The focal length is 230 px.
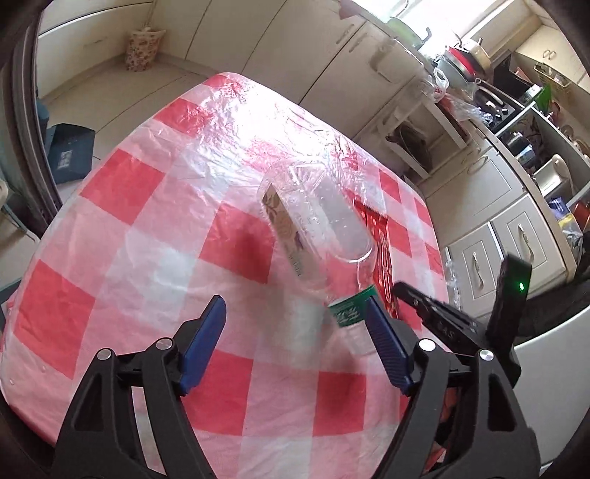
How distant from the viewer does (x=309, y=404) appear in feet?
0.444

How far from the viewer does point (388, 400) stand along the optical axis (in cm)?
16.8

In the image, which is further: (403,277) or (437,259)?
(437,259)

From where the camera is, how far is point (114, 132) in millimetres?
573

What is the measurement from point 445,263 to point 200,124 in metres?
0.934

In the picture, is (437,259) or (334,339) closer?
(334,339)

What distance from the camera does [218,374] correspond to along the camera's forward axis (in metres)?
0.118

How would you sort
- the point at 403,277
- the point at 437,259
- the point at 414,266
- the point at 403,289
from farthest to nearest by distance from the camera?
1. the point at 437,259
2. the point at 414,266
3. the point at 403,277
4. the point at 403,289

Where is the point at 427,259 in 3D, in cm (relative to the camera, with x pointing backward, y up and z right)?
(-33.6, -3.4, 22.8)

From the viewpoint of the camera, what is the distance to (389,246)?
28.7cm

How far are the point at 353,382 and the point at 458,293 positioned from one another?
2.465 feet

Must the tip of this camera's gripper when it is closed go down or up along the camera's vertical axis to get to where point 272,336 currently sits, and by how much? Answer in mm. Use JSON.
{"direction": "down", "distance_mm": 34}

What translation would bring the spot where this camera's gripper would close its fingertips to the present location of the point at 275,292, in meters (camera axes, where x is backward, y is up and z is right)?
(-0.039, -0.006, -0.013)

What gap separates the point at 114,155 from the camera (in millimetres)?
137

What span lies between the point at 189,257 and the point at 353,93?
3.875 feet

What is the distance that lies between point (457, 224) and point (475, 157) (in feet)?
1.177

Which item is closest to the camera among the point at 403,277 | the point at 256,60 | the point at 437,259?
the point at 403,277

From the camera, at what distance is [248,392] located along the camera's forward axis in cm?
12.1

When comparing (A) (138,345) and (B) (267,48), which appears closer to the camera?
(A) (138,345)

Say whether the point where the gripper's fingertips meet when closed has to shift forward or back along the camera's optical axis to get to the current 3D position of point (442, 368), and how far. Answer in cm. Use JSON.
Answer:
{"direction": "back", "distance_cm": 7.5}

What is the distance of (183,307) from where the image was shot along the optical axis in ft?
0.417

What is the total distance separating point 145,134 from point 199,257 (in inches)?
5.28

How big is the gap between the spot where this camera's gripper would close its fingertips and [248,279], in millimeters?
46

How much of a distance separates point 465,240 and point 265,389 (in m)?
0.928

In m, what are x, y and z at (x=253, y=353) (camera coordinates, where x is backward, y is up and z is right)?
(-0.137, -0.076, -0.026)

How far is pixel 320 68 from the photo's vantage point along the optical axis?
2.918 ft

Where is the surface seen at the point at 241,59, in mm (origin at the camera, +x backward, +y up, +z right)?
(-889, 939, -272)
